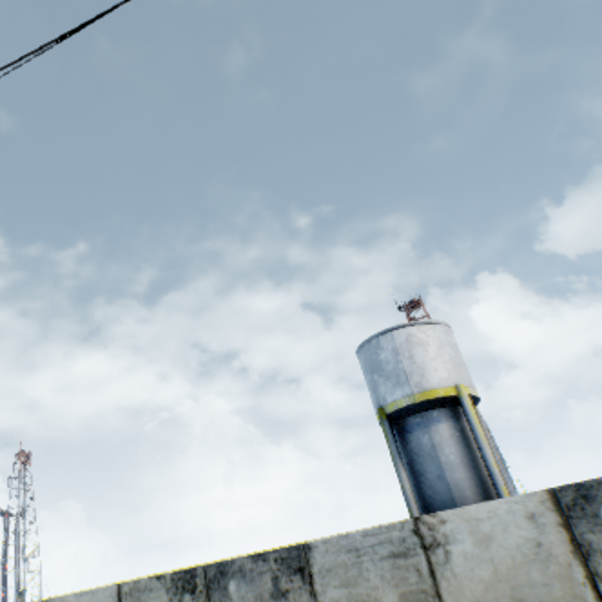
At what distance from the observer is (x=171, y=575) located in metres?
6.82

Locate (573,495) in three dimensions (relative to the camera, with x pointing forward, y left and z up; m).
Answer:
(5.81, -2.30, -1.70)

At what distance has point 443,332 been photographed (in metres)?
25.8

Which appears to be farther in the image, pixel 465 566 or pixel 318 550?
pixel 318 550

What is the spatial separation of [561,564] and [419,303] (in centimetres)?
7674

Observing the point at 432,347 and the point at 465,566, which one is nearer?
the point at 465,566

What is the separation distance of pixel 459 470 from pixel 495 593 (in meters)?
18.4

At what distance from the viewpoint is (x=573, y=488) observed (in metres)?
5.83

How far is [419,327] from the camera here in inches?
1003

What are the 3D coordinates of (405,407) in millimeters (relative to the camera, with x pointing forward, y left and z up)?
(24376, -3761, -4129)

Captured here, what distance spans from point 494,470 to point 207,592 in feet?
60.0

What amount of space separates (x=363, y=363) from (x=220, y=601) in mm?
20216

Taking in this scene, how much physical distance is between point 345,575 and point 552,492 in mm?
2103

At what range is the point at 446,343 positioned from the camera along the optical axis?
2557 cm

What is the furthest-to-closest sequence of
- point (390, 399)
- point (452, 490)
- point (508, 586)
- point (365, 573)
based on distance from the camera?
1. point (390, 399)
2. point (452, 490)
3. point (365, 573)
4. point (508, 586)

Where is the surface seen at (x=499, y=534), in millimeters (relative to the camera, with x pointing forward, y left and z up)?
(5889, -1712, -2112)

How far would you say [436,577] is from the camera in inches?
234

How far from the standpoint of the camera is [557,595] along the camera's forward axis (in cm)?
560

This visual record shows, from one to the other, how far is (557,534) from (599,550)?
304 mm

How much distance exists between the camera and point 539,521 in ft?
19.1

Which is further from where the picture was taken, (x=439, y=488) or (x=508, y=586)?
(x=439, y=488)

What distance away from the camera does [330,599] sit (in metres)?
6.17

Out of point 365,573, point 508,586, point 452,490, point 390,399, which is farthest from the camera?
point 390,399
